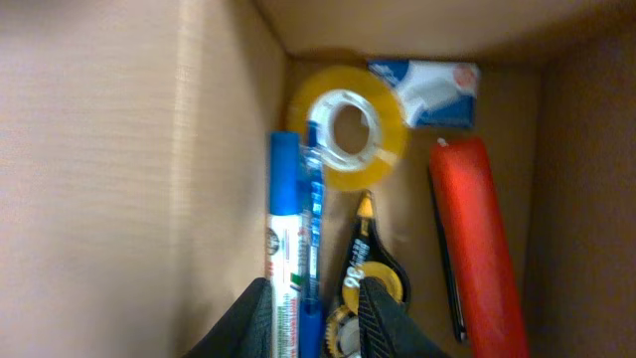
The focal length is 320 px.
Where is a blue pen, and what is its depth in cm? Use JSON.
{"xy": [312, 326], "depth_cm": 16.3}
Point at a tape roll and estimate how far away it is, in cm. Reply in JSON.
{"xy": [343, 86], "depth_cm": 14.7}
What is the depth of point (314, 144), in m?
0.153
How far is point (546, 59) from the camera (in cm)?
14.7
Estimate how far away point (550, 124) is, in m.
0.150
